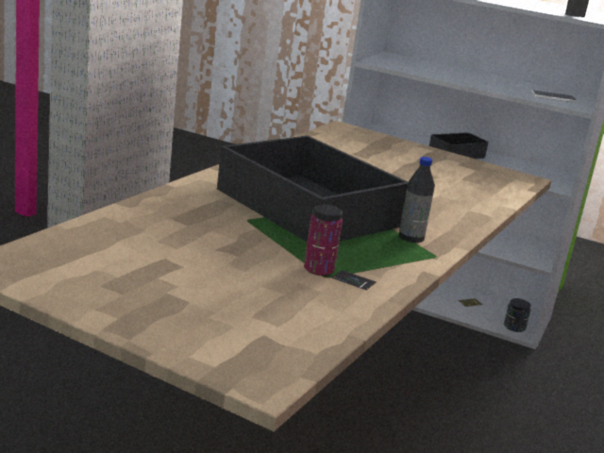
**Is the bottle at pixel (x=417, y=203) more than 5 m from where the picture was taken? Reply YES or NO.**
NO

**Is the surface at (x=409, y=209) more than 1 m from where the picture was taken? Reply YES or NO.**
YES

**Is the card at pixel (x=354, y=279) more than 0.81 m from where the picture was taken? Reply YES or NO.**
YES

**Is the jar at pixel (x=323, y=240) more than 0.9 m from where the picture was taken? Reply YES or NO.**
YES

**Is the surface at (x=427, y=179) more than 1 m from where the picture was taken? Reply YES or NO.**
YES

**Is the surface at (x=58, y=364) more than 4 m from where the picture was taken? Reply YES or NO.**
NO

